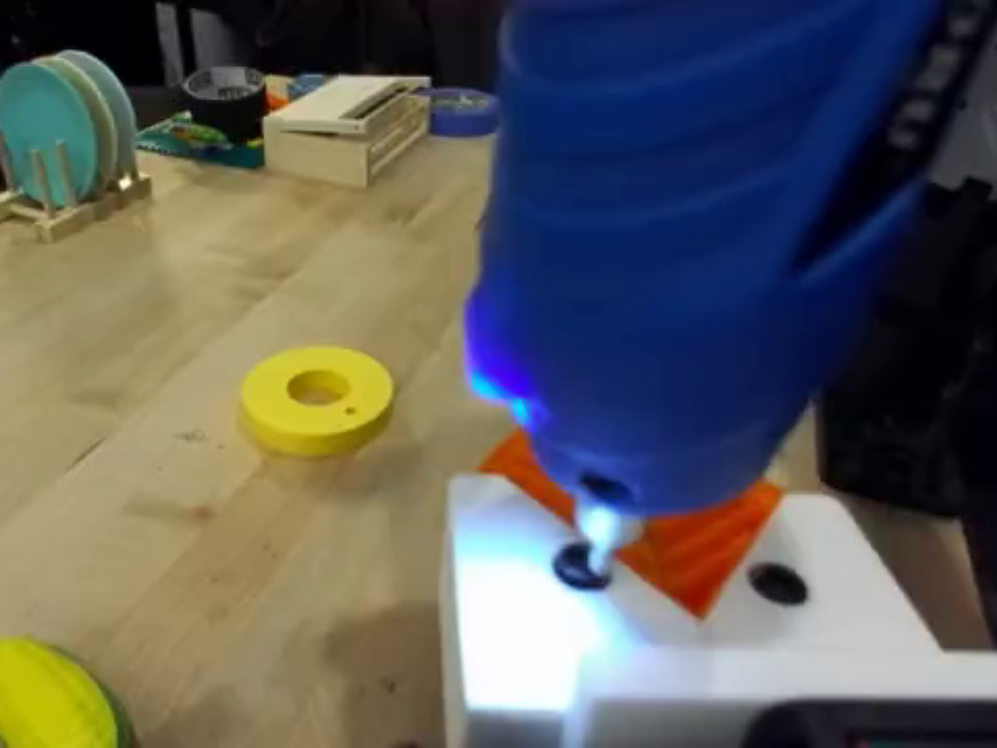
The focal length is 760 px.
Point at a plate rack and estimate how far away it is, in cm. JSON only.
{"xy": [63, 221], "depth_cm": 63.6}
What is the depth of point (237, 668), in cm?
31.7
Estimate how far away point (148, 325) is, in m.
0.53
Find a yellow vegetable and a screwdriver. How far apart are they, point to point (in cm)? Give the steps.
Yellow vegetable: at (48, 697), depth: about 27.1 cm
Screwdriver: at (694, 229), depth: about 8.9 cm
Offset across the image: about 21.0 cm
Depth offset = 27.1 - 8.9 = 18.2 cm
Straight-line distance = sqrt(offset across the image^2 + depth offset^2) = sqrt(21.0^2 + 18.2^2) = 27.8 cm
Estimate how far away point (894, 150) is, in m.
0.09
